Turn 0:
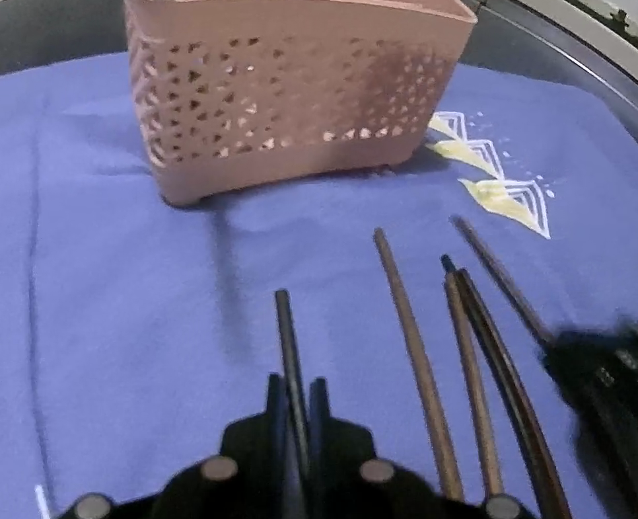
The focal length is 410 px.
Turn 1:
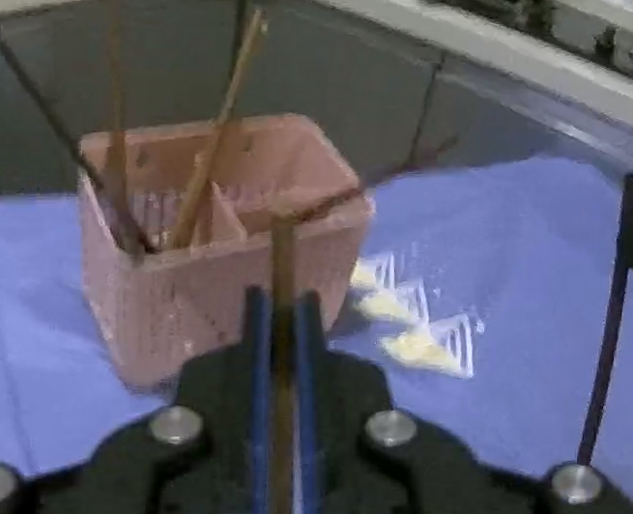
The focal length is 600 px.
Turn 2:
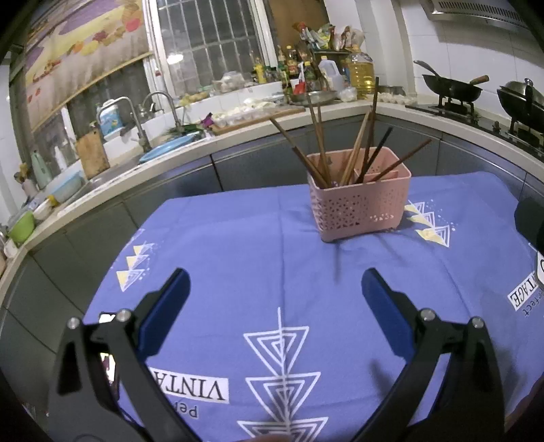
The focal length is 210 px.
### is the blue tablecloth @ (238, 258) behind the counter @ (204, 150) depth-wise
Nope.

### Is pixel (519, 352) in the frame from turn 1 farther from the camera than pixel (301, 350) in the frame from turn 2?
Yep.

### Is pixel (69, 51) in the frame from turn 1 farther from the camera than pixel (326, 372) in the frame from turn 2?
Yep.

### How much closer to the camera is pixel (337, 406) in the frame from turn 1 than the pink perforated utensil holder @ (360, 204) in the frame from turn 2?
208 millimetres.

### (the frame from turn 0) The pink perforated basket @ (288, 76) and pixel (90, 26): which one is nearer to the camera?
The pink perforated basket @ (288, 76).

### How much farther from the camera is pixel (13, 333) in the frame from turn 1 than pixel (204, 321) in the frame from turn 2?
83 millimetres.

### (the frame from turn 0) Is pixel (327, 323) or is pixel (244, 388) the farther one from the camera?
Pixel (327, 323).

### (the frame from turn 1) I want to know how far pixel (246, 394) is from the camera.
Approx. 93 millimetres.

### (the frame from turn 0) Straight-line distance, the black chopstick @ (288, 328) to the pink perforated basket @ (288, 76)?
Approx. 104 millimetres.

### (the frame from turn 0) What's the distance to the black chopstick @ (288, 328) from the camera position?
Approx. 160 millimetres.

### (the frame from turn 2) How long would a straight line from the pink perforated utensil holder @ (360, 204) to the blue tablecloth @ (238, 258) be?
Approx. 216 millimetres.

